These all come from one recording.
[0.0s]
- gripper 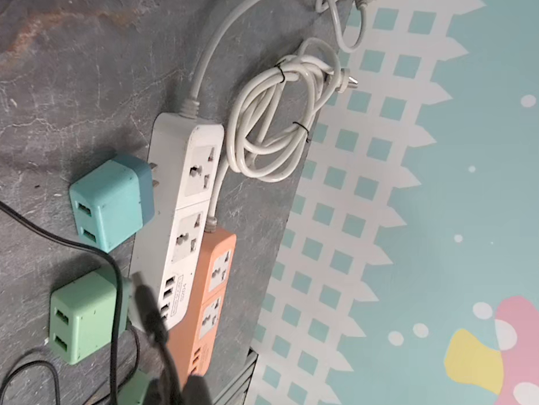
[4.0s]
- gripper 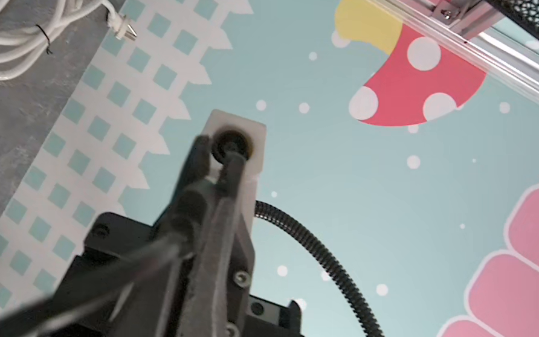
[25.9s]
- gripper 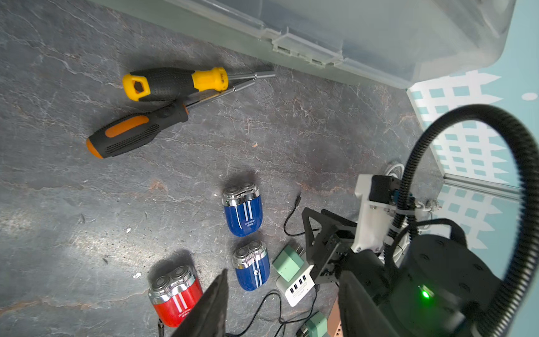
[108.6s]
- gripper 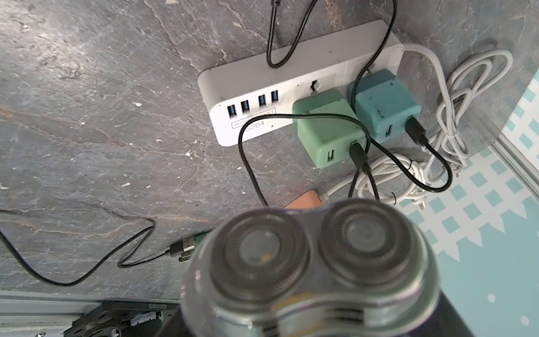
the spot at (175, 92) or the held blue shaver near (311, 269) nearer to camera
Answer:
held blue shaver near (311, 269)
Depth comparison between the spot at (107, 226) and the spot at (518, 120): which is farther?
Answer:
spot at (518, 120)
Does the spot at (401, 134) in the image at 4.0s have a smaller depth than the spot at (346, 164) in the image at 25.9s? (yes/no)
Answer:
No.
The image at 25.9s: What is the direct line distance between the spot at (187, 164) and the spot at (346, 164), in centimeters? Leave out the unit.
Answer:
31.3
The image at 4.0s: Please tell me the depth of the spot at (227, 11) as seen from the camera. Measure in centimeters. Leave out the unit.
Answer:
64.0
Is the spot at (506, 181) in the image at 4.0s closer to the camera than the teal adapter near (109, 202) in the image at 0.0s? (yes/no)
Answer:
No.
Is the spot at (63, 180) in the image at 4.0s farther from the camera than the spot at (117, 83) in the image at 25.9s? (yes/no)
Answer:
Yes.
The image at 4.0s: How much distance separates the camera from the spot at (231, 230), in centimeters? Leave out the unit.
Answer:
11.3
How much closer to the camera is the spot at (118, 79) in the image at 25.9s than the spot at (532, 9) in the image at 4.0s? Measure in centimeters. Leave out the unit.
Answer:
8.3
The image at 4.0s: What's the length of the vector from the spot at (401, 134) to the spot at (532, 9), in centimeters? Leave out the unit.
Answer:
34.8
